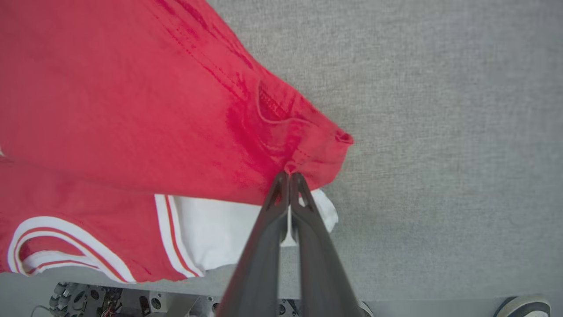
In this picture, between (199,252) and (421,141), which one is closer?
(421,141)

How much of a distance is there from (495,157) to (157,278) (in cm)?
25.7

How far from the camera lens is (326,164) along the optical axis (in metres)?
0.134

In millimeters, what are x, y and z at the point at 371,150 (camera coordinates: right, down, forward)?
(57, -4, 134)

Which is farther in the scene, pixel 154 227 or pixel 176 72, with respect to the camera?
pixel 154 227

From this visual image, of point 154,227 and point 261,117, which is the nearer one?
point 261,117

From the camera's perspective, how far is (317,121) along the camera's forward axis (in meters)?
0.128

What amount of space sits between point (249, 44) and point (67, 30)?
0.118 metres

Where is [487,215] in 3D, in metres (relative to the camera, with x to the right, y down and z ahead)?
(0.136, 0.038, 0.136)

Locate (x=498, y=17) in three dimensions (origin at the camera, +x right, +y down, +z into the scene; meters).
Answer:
(0.122, -0.078, 0.112)

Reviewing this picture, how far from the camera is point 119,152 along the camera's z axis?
145 mm

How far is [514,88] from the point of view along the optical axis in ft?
0.387

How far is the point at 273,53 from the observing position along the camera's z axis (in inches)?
4.98

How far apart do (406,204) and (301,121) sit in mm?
89

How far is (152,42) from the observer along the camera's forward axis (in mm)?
126

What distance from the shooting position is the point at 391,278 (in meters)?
0.159

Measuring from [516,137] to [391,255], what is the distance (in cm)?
10.8

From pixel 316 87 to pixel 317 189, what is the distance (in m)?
0.063

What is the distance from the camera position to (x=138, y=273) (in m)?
0.172

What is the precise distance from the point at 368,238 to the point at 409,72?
0.362 feet

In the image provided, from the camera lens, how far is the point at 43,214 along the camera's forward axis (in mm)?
168
